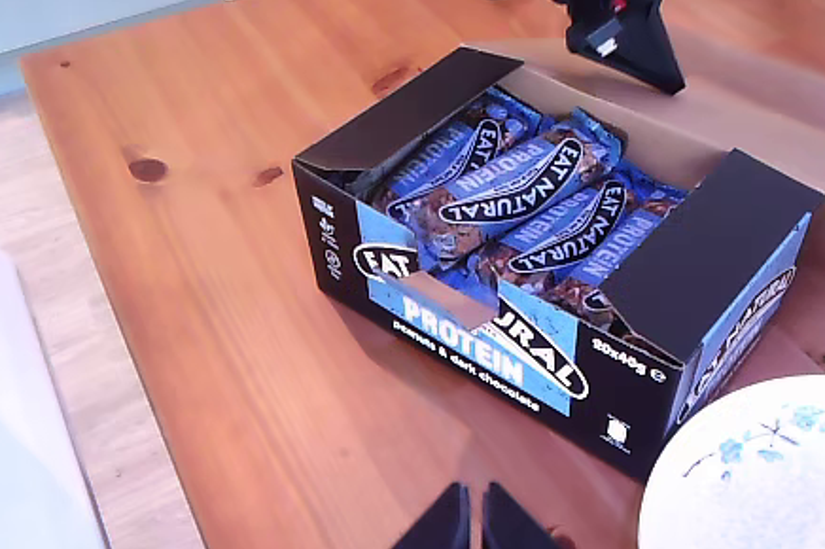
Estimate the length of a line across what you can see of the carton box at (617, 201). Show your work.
Physical size ≈ 23.2 cm
Opposite edges: (415, 77), (780, 301)
Apparent size = √((780 − 415)² + (301 − 77)²) = 428 px
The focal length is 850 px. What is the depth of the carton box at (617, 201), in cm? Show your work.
Distance = focal length × physical size / apparent size = 850 × 23.2 / 428 = 46.1 cm
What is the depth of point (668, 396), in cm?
35.9
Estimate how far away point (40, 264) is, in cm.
158.9
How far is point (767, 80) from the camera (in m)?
0.50
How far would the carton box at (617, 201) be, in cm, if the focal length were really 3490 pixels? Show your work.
Distance = focal length × physical size / apparent size = 3490 × 23.2 / 428 = 189.2 cm
